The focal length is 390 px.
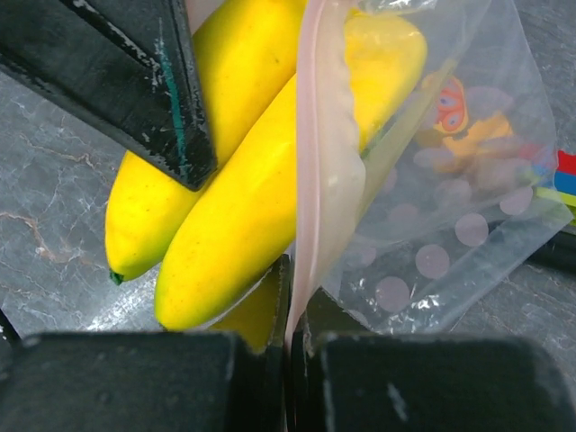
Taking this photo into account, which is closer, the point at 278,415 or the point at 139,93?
the point at 278,415

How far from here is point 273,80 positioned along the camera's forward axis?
125mm

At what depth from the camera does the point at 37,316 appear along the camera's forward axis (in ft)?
0.920

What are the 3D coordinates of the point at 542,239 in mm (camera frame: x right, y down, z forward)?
(205, 19, 308)

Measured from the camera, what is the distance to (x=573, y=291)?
1.036 ft

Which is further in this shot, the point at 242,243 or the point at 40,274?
the point at 40,274

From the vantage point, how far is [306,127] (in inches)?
4.24

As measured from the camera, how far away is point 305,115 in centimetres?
10.8

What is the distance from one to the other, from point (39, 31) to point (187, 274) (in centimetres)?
7.6

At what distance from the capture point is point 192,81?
0.378 feet

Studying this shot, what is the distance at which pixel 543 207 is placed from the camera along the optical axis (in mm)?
316

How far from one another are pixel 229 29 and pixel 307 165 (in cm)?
5.3

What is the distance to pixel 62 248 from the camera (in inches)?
11.73

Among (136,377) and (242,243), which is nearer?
(136,377)

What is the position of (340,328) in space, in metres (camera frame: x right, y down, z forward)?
(0.011, 0.023, 0.079)

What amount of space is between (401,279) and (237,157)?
20.9 cm

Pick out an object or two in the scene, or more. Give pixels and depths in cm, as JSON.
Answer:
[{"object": "zipper", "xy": [324, 162], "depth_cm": 10.7}, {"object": "banana", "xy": [247, 197], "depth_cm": 11.8}, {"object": "bag", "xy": [454, 181], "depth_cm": 30.7}]

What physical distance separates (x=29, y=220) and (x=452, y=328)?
0.339 metres
